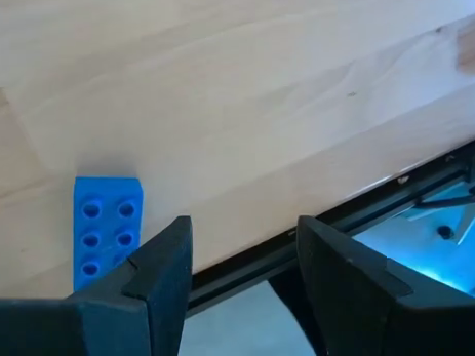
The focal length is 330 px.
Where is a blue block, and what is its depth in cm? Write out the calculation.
Position in the image: (107, 196)
Edges: (74, 233), (140, 234)
Span in the image = √((140 − 74)² + (234 − 233)²) = 66 px
Actual span ≈ 3.2 cm
Depth = focal length × actual span ÷ span in the image = 330 × 3.2 ÷ 66 = 16.0 cm
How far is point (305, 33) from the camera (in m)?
0.177
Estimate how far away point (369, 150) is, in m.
0.223
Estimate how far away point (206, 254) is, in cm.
21.5
